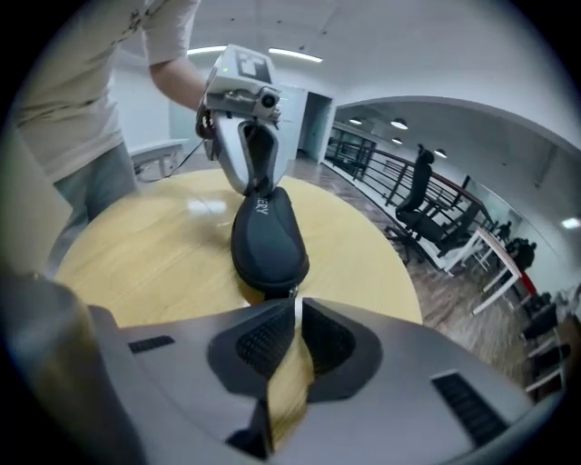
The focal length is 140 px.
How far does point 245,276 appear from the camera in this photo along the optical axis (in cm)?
9.7

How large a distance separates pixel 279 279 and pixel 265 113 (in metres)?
0.192

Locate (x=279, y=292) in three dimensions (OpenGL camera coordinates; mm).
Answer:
(-12, -49, -100)

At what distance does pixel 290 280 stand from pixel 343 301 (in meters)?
0.074

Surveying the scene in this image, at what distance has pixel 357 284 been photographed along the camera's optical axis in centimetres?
14.9

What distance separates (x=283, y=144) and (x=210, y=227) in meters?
0.150

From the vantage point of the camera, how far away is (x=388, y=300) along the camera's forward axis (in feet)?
0.445

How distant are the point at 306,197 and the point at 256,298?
252 mm

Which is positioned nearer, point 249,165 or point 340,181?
point 249,165

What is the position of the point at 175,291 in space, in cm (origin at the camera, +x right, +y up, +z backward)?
(-11.4, -6.0, -10.0)

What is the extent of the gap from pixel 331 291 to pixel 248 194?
5.19 inches

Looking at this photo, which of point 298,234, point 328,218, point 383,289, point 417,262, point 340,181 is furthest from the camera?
point 340,181

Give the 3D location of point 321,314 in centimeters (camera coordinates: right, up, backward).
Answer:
(1.9, -6.0, -8.8)

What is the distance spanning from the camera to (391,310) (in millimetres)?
125

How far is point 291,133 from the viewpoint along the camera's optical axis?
3.917 metres

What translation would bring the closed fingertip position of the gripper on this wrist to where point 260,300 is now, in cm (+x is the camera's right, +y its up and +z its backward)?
(-2.4, -1.2, -1.0)

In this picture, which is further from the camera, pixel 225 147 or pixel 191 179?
pixel 191 179

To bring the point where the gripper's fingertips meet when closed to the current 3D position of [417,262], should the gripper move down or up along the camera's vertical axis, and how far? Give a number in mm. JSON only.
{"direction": "down", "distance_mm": 338}

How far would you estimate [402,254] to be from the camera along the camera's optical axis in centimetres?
134.9

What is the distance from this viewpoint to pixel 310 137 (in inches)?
187.88

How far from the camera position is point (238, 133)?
0.120m

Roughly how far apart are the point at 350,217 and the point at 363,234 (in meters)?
0.056

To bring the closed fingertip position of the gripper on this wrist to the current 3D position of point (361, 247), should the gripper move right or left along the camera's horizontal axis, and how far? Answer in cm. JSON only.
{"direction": "right", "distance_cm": 11.4}

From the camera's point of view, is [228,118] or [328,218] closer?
[228,118]

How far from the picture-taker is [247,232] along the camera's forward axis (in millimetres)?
112

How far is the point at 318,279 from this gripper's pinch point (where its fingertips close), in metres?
0.053

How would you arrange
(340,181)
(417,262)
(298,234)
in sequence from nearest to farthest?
(298,234) < (417,262) < (340,181)
